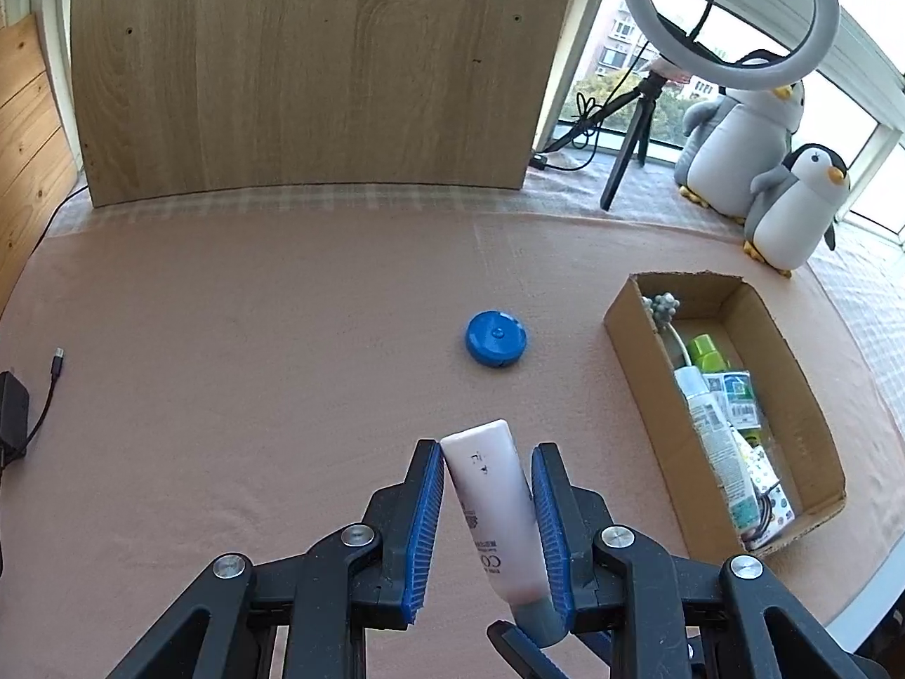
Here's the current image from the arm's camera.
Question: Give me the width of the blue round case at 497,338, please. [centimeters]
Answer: roughly 5.2 centimeters

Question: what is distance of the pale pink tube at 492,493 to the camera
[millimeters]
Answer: roughly 117 millimeters

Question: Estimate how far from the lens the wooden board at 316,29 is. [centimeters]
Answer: roughly 32.0 centimeters

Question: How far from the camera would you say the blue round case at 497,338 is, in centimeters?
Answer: roughly 35.3 centimeters

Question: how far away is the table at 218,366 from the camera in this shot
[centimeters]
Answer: roughly 29.4 centimeters

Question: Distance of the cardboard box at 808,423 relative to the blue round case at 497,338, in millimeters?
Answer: roughly 320 millimeters

